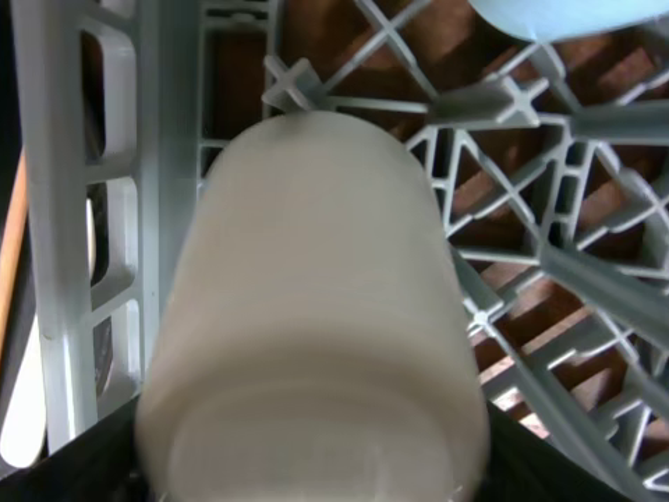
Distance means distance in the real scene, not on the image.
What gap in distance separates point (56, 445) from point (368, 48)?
159 millimetres

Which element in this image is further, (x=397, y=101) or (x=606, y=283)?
(x=397, y=101)

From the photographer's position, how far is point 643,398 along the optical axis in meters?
0.199

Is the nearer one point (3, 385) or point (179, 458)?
point (179, 458)

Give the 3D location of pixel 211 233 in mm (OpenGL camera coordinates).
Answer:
(-25, 4, -91)

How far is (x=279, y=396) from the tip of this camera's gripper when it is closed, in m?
0.035

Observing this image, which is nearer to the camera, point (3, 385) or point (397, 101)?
point (397, 101)

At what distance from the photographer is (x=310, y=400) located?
6.3 cm

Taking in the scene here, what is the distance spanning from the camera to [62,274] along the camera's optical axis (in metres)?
0.106

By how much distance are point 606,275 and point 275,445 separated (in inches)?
5.21

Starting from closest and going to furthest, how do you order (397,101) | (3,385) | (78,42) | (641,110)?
(78,42) → (641,110) → (397,101) → (3,385)

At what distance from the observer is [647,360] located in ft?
0.654

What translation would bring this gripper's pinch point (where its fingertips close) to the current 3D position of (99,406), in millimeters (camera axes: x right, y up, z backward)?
(-69, -15, -46)

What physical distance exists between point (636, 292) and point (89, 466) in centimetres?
14.3

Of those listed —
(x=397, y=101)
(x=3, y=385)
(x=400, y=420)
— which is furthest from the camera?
(x=3, y=385)

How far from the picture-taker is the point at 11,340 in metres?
0.219

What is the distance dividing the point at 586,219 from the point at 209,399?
0.571 ft

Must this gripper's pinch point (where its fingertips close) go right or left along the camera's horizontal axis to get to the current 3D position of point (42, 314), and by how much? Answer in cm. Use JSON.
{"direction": "left", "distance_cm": 6.6}

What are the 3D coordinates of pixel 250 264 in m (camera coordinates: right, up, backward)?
(-0.015, -0.002, -0.077)

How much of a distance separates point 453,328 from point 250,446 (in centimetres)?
3.8

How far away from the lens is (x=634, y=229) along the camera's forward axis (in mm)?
191

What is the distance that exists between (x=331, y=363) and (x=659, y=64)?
7.31 inches

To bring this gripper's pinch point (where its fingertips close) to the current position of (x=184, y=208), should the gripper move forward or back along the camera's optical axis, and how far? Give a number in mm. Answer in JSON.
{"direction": "forward", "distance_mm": 74}

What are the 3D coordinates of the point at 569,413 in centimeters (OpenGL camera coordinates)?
(8.5, -5.9, -17.0)

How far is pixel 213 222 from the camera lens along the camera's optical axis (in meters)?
0.093

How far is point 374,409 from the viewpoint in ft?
0.209

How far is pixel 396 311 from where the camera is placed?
71 millimetres
